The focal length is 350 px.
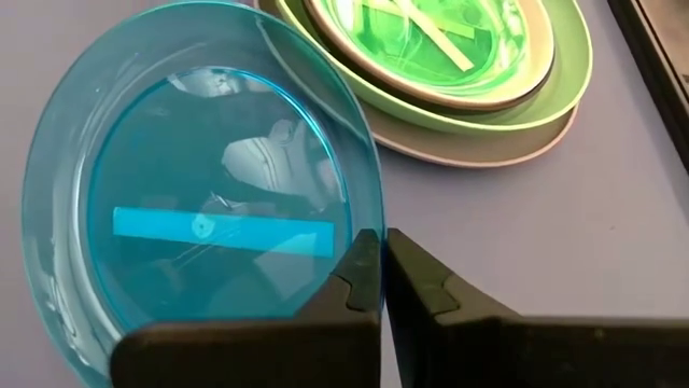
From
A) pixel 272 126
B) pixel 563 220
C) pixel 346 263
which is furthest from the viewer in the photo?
pixel 563 220

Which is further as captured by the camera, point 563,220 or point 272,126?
point 563,220

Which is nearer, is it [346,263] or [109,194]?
[346,263]

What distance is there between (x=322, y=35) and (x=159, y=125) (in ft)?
0.389

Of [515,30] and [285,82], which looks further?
[515,30]

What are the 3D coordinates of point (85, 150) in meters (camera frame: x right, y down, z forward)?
(-0.097, -0.017, 0.130)

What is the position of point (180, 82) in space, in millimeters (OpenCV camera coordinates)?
(-60, -41, 128)

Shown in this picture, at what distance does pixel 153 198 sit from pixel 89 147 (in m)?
0.034

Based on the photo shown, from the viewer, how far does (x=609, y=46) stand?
1.176 feet

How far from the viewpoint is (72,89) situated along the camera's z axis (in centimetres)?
13.0

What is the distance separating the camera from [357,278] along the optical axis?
0.072m

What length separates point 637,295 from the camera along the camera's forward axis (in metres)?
0.239

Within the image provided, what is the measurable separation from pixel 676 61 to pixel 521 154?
244 millimetres

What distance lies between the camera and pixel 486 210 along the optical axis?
232 millimetres

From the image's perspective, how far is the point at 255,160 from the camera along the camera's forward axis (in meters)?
0.122

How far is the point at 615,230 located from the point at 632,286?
0.041 meters

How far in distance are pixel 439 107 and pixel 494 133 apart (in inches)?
1.44

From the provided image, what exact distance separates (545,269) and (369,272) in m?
0.200

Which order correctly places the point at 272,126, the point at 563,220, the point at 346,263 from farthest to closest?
the point at 563,220 → the point at 272,126 → the point at 346,263

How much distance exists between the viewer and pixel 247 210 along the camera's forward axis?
120mm

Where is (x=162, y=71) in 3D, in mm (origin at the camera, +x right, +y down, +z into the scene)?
(-67, -46, 130)

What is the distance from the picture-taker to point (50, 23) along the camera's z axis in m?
0.207

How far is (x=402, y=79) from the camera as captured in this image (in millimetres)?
204
